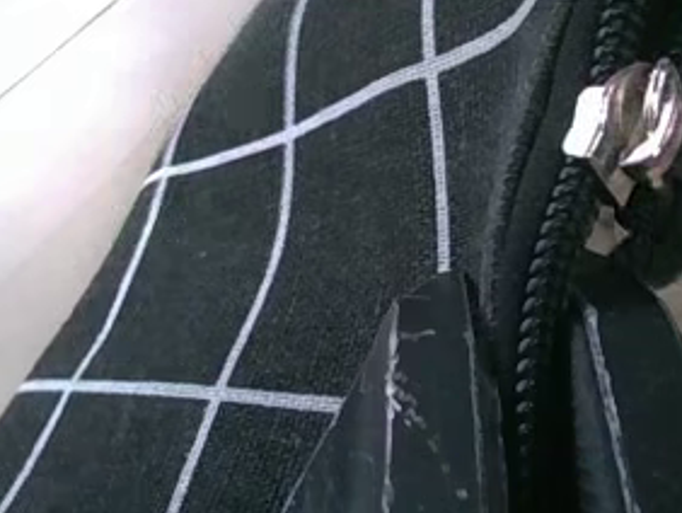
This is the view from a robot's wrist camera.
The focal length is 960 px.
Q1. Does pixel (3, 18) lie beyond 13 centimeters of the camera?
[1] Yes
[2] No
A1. 1

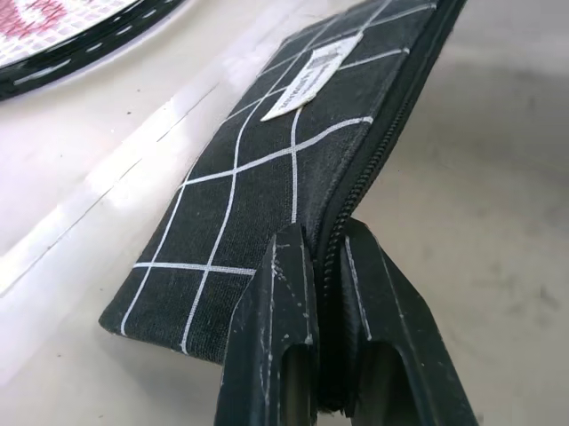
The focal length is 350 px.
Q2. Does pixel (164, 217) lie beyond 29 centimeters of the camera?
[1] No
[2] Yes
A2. 1

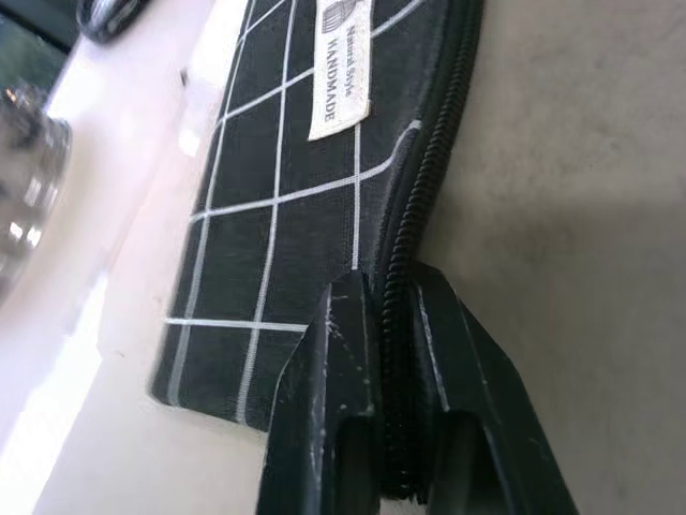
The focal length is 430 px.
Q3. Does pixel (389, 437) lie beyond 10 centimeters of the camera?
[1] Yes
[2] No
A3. 2

